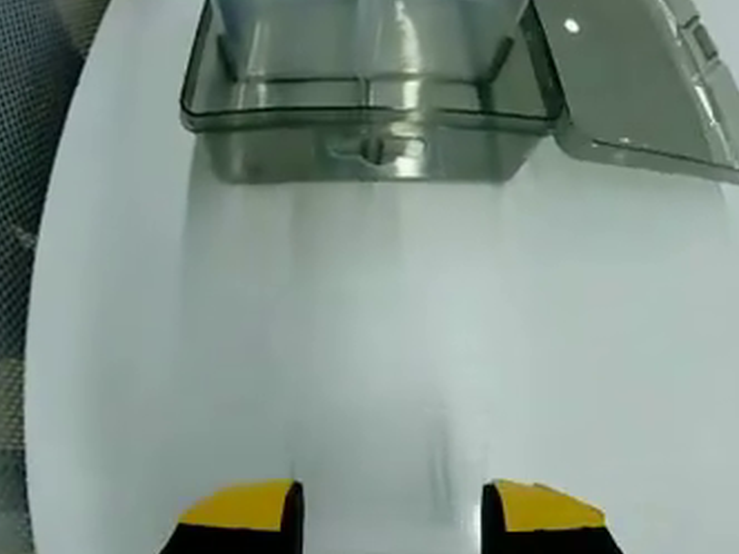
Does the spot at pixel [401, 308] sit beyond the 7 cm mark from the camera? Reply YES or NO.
YES
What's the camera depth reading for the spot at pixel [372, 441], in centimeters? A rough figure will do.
15
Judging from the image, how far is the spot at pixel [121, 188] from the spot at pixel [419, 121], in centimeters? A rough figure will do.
12
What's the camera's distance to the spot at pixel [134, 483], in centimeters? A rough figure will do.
14
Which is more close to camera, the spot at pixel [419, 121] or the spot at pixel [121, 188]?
spot at pixel [419, 121]
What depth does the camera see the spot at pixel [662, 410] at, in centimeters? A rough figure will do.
15
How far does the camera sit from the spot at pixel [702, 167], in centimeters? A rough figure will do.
15
